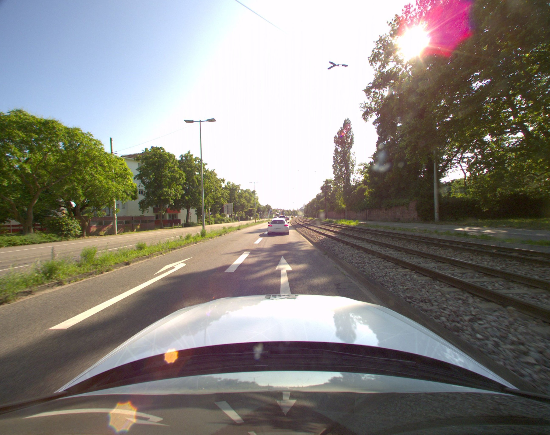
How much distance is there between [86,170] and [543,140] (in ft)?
98.9

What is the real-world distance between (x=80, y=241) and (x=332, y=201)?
200 ft

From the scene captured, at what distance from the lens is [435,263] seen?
18.1 ft

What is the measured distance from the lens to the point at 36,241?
14.9 metres

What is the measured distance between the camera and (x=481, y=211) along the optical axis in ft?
65.3

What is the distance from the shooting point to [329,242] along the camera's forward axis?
10.1 metres

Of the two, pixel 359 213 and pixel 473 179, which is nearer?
pixel 473 179

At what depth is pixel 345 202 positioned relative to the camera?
150ft

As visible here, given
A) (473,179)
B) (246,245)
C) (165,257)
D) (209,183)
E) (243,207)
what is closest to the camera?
(165,257)

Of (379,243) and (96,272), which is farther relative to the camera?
(379,243)

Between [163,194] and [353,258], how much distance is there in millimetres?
30022

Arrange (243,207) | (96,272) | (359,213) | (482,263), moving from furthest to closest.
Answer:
(243,207) → (359,213) → (96,272) → (482,263)

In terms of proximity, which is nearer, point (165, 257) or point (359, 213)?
point (165, 257)

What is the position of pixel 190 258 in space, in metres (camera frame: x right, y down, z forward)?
(-3.14, 1.48, 7.29)

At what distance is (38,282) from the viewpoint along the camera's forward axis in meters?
4.51

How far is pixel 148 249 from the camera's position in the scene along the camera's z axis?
8.51 meters

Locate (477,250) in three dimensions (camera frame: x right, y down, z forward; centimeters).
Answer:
(628, 105, 651)

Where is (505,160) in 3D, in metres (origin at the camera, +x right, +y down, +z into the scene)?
(15.63, -3.82, 14.16)

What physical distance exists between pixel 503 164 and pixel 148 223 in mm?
40310

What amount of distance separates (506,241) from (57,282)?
14.0 meters

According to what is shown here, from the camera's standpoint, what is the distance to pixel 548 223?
11737 mm

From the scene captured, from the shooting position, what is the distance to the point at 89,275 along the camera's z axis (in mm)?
5403

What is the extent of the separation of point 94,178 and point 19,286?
61.7 ft
